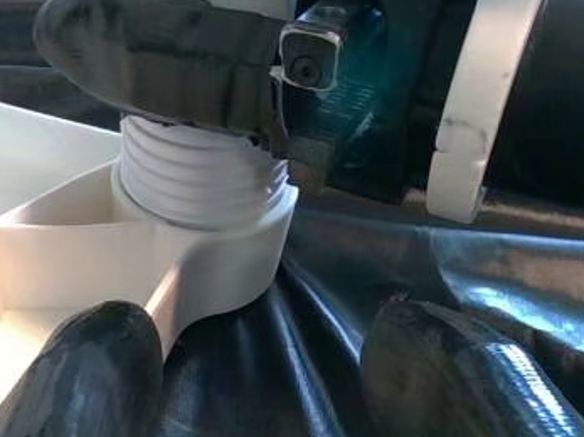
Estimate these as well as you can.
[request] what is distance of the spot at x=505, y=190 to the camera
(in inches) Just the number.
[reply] 4.9
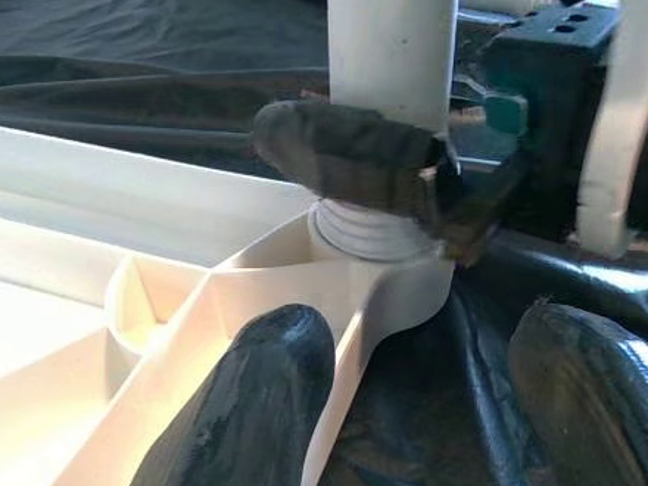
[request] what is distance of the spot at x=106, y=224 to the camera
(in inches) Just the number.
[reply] 9.7
